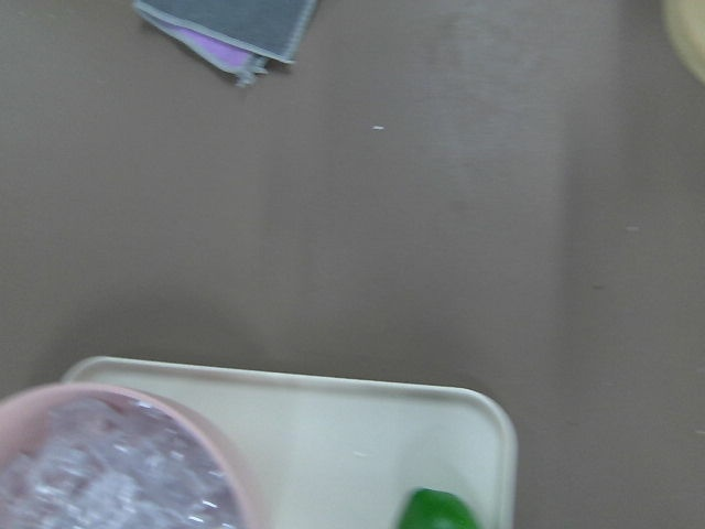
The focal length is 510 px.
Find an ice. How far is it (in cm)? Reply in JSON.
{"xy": [111, 468], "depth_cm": 28.9}
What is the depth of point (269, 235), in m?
0.364
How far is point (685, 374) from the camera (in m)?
0.309
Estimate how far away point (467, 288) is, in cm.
33.7
